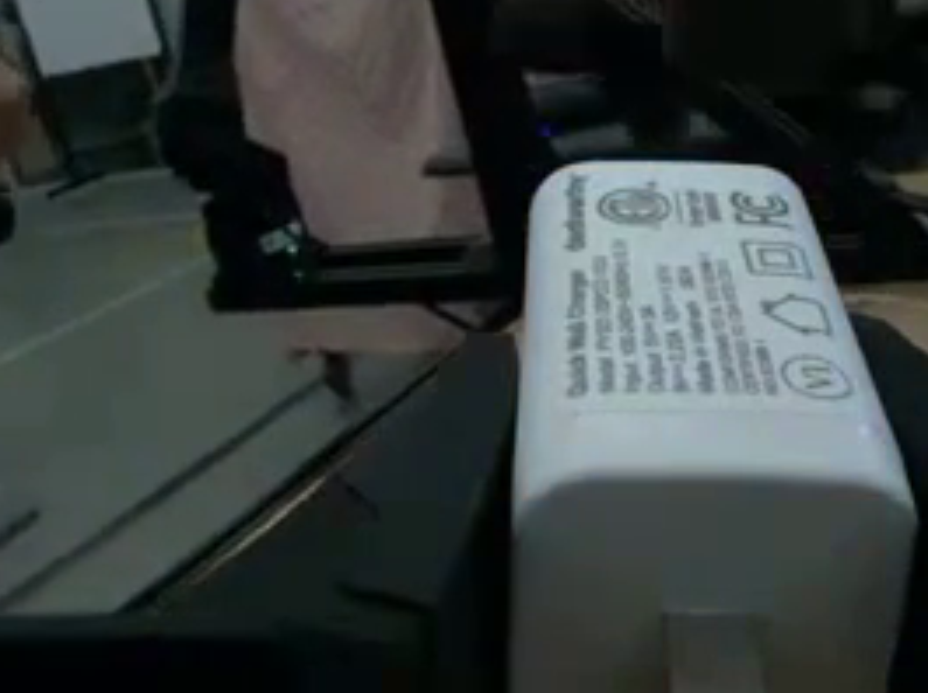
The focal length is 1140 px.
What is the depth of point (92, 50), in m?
4.39
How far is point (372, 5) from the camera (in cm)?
236.3
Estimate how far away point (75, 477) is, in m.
2.60
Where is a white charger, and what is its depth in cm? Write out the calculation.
Location: (695, 390)
Opposite edges: (513, 484), (908, 484)
Apparent size = 908 - 513 = 395 px
True size: about 2.6 cm
Depth = focal length * true size / apparent size = 1140 * 2.6 / 395 = 7.5 cm
